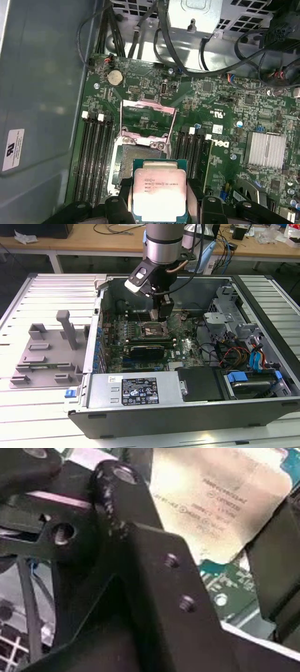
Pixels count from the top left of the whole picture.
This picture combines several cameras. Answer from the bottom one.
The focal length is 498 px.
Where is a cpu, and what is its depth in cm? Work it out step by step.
Location: (224, 490)
Endpoints: (153, 448), (269, 519)
Size in the image = √((269 - 153)² + (519 - 448)²) = 136 px
True size ≈ 4.1 cm
Depth = focal length · true size / size in the image = 498 · 4.1 / 136 = 15.0 cm
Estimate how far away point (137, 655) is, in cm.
7.3
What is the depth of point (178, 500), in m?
0.147
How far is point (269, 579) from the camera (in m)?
0.138
